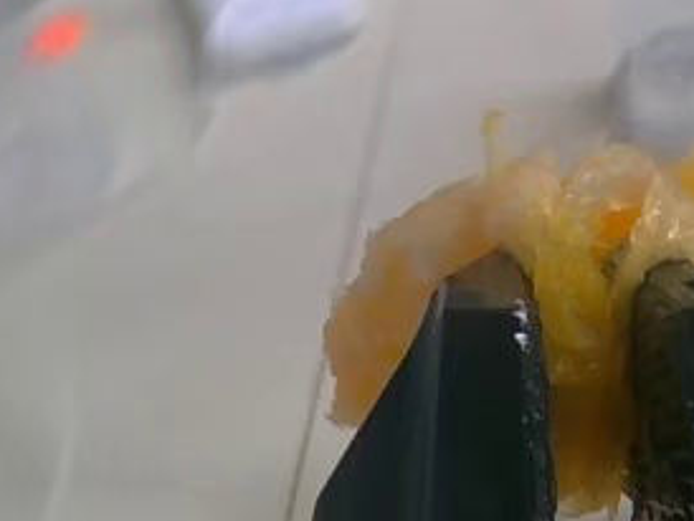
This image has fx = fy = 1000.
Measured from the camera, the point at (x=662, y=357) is 0.077 metres away.
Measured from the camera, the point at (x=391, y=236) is 0.111 metres away.
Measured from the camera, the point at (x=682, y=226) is 0.094 metres away.
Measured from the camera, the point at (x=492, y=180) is 0.098 metres away.
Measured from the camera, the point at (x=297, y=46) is 0.579 metres away.
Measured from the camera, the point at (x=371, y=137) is 0.531 metres away.
